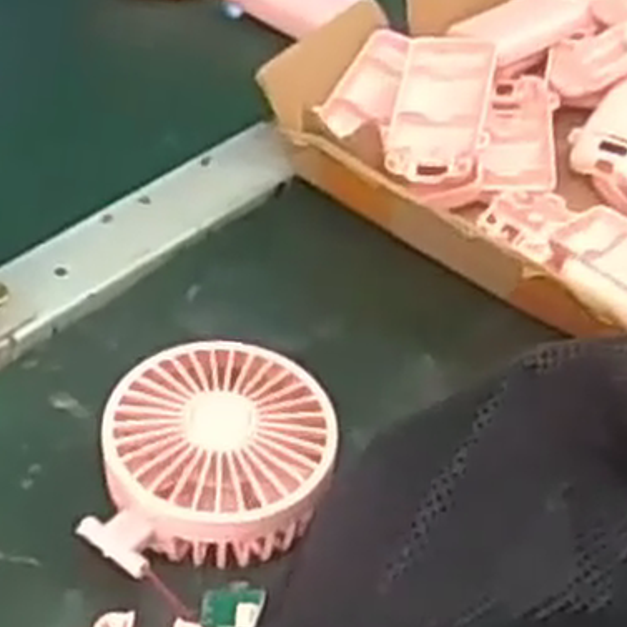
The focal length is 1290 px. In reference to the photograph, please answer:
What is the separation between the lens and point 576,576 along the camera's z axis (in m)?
0.434

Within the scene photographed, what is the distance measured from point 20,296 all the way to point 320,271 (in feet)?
0.465

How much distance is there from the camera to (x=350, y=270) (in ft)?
2.034

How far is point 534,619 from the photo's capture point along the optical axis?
0.414 m

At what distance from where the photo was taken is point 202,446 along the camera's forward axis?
48.0 centimetres

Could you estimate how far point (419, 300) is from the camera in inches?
24.04

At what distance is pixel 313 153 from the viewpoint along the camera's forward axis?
0.613 meters

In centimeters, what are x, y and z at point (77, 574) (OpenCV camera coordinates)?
(-9.0, 9.9, 48.6)

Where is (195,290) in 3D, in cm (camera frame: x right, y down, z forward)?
(-5.6, -1.1, 60.3)

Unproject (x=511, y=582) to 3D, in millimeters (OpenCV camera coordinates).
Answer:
(64, 88, 428)

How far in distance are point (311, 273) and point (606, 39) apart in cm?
22.9

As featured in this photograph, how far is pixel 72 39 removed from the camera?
0.805m

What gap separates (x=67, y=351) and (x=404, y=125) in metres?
0.206

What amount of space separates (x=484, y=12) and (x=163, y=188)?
0.228 metres

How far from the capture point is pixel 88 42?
805 millimetres

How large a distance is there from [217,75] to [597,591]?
47.2 cm

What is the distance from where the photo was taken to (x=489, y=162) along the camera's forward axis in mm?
688
